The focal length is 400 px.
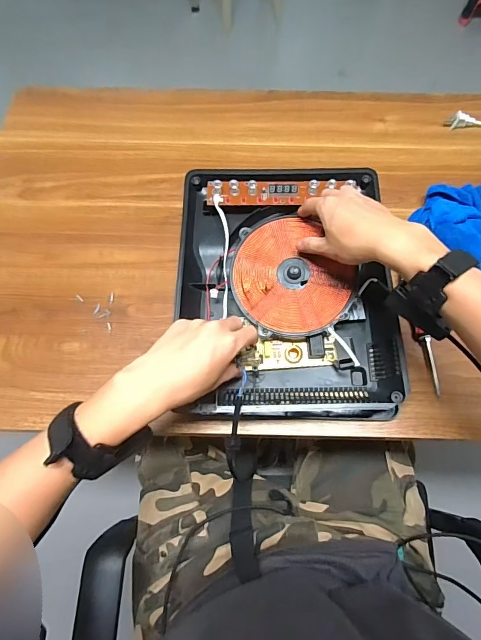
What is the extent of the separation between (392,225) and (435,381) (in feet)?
0.729

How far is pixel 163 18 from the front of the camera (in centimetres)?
205.0

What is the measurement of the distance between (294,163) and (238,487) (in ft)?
1.740

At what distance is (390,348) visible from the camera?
487 millimetres

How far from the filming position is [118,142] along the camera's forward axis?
68.4 cm

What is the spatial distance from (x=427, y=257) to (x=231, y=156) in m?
0.428

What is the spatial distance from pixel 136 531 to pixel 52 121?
68.4cm

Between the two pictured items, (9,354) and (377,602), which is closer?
(377,602)

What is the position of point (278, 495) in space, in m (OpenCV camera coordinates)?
(0.064, 0.283, 0.639)

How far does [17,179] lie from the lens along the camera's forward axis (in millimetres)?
651

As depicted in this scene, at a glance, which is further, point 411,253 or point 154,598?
point 154,598

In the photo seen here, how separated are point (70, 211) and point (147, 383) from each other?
1.261 ft

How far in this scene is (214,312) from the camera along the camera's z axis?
1.728 feet

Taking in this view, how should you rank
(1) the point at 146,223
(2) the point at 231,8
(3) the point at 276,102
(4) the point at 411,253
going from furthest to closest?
(2) the point at 231,8 → (3) the point at 276,102 → (1) the point at 146,223 → (4) the point at 411,253

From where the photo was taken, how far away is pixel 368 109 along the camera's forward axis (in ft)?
2.264

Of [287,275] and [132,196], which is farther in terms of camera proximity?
[132,196]

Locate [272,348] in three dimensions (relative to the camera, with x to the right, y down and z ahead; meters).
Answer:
(0.042, 0.035, 0.495)

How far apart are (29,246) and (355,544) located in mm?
630

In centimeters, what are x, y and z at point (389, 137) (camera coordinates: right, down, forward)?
(25.8, -31.5, 66.3)

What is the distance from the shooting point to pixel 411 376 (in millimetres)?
490

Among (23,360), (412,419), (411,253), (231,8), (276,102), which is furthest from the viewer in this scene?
(231,8)

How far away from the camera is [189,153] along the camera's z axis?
66.7cm

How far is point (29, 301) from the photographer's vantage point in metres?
0.576
